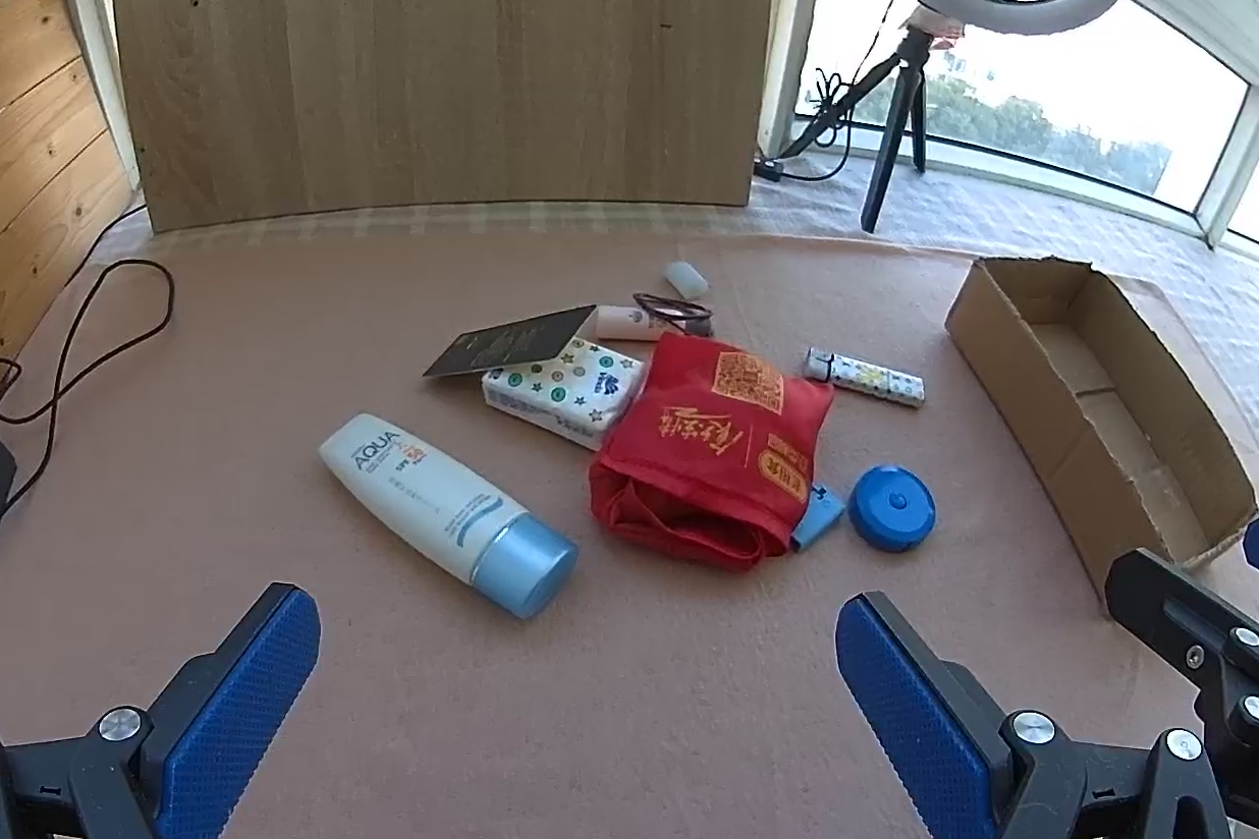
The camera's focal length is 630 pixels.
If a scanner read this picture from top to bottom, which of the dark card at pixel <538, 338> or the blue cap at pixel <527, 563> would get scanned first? the dark card
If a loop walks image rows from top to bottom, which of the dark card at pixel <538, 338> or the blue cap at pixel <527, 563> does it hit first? the dark card
